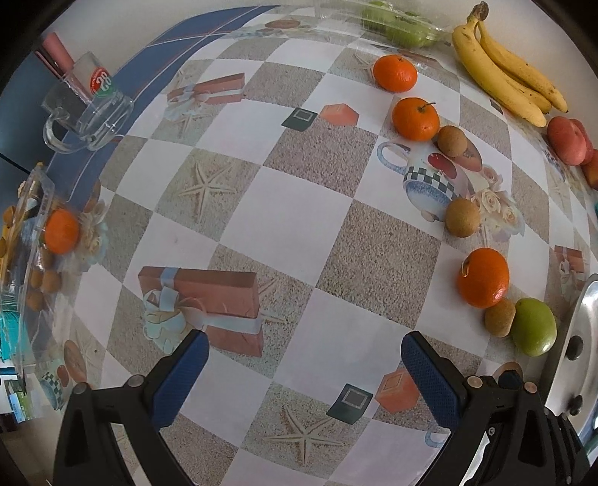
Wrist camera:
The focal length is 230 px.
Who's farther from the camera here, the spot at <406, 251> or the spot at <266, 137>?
spot at <266, 137>
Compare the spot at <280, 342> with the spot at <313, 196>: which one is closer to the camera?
spot at <280, 342>
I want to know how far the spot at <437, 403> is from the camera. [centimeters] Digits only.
6.1
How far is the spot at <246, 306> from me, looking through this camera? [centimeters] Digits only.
13.1
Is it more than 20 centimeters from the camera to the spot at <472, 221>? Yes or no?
No.
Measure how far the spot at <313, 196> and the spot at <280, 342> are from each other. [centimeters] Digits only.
9.2
